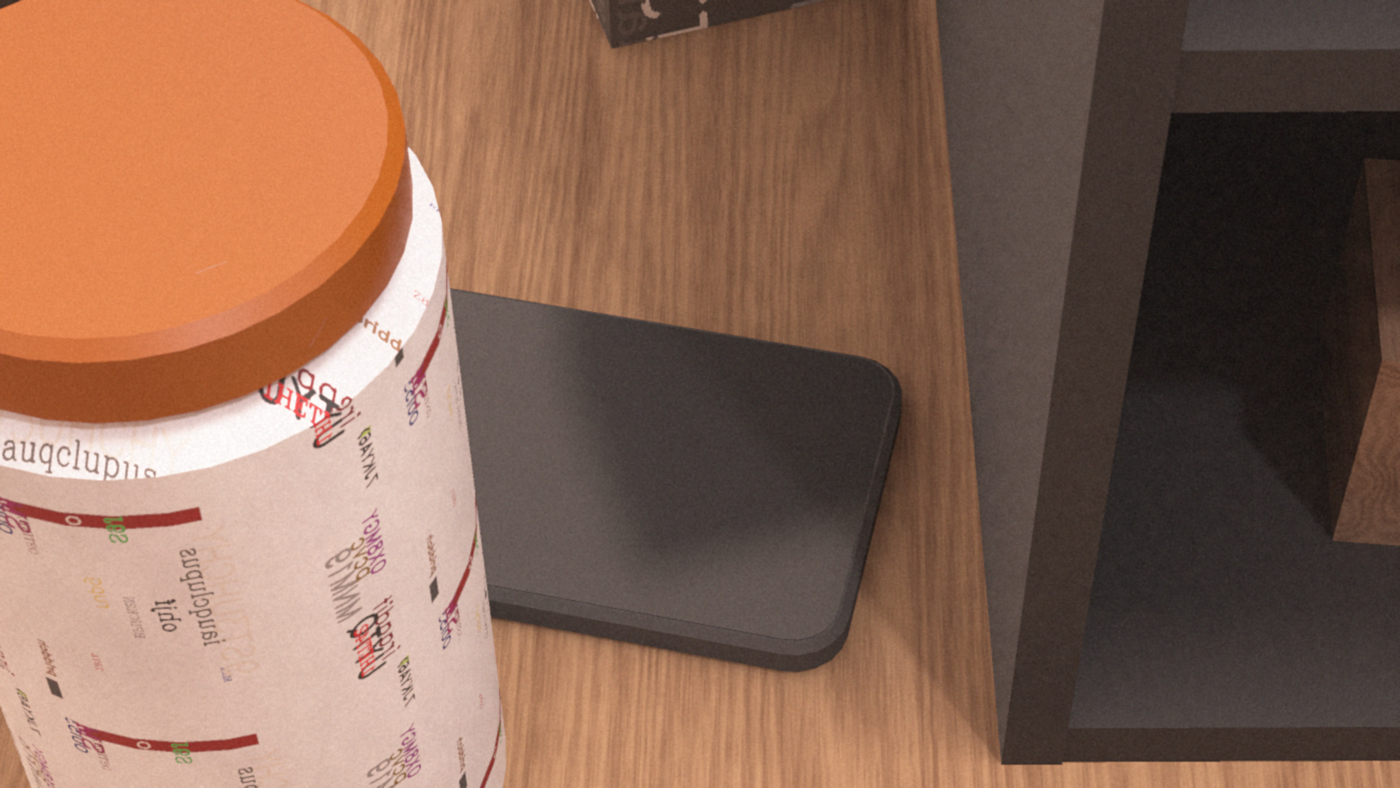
lens-to-pixel x=1181, y=586 distance (cm):
45.1
pixel x=1181, y=586–pixel x=699, y=148 distance (cm):
14.8
closer to viewer pixel x=254, y=392 vs pixel x=1037, y=228:
pixel x=254, y=392
pixel x=699, y=148 compared to pixel x=717, y=614, nearer:
pixel x=717, y=614
